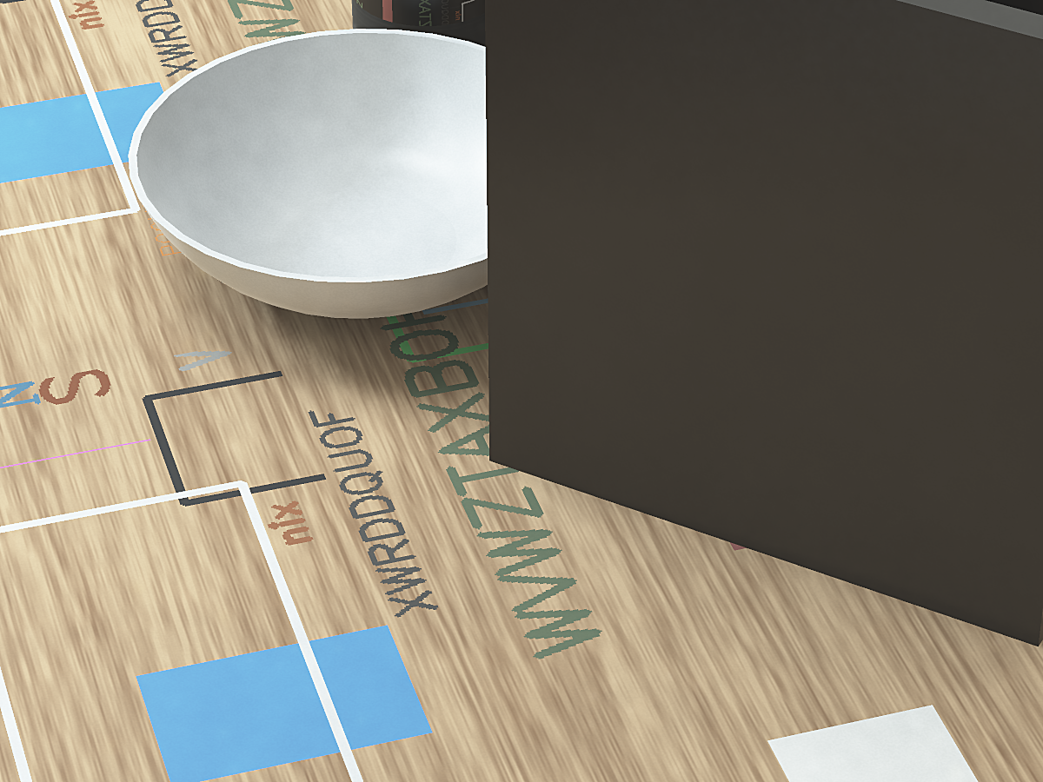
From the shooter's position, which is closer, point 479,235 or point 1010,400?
point 1010,400

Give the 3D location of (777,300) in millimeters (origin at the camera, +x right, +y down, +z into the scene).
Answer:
(80, -28, 1066)

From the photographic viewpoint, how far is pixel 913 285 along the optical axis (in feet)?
3.402

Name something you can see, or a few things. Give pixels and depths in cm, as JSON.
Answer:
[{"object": "bowl", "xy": [327, 170], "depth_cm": 130.0}]

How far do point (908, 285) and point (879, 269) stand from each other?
0.034 feet

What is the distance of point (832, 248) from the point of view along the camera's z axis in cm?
104.4

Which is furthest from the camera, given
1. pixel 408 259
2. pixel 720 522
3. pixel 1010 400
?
pixel 408 259

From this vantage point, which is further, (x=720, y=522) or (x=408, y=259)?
(x=408, y=259)

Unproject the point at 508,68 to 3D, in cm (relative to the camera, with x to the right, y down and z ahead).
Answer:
(-0.4, -10.1, 106.9)

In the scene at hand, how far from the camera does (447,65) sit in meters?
1.302

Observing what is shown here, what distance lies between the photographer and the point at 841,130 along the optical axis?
1.018 m

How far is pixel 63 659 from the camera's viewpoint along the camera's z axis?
3.570ft

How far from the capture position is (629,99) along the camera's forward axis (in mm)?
1052

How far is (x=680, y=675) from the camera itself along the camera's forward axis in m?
1.081

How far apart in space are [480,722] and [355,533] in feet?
0.332

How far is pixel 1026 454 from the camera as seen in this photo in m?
1.051

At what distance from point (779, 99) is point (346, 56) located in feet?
1.050
